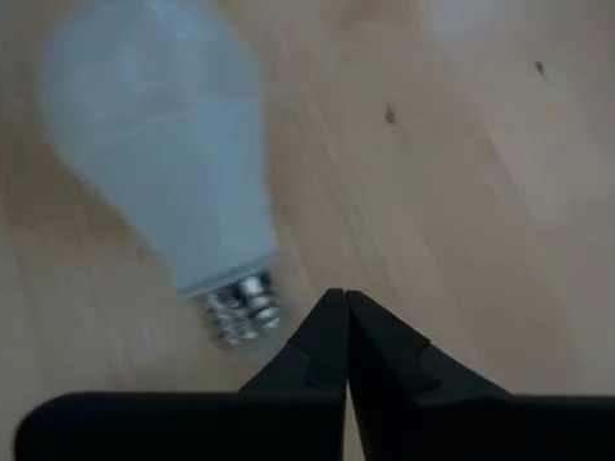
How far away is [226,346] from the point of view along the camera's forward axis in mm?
128

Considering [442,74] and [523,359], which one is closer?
[523,359]

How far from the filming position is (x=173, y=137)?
0.105m

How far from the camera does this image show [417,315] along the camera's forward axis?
5.70 inches

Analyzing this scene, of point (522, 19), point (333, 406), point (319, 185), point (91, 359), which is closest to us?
point (333, 406)

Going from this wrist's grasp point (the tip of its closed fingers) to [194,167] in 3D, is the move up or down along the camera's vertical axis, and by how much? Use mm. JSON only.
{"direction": "up", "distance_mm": 35}

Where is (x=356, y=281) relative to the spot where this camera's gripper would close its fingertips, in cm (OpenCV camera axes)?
(0.8, -0.1, 3.6)

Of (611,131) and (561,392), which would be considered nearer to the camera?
(561,392)

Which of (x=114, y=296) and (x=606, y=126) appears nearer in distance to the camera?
(x=114, y=296)

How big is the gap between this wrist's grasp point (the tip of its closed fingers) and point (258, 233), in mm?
29

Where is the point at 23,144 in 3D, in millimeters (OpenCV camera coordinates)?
(-100, -30, 143)

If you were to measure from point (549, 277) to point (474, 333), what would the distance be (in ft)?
0.116

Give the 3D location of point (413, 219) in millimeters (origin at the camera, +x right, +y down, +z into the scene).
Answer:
(39, -4, 155)

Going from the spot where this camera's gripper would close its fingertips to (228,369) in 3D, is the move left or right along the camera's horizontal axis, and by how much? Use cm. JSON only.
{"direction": "left", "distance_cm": 3.3}

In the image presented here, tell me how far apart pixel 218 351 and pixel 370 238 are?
0.214 feet

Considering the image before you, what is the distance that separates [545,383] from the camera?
13.9 centimetres

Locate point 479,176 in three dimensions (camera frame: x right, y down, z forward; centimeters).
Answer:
(6.7, -2.1, 16.3)

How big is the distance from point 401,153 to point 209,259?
0.092m

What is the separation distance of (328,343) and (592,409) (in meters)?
0.044

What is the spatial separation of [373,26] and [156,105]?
0.114 metres

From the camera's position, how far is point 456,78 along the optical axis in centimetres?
17.6

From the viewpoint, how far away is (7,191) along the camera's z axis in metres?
0.138

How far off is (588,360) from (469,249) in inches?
2.10

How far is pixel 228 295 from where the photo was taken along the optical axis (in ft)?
0.377

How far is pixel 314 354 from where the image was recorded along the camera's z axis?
69 millimetres

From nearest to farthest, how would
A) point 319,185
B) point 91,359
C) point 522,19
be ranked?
point 91,359 < point 319,185 < point 522,19

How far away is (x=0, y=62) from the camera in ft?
0.496
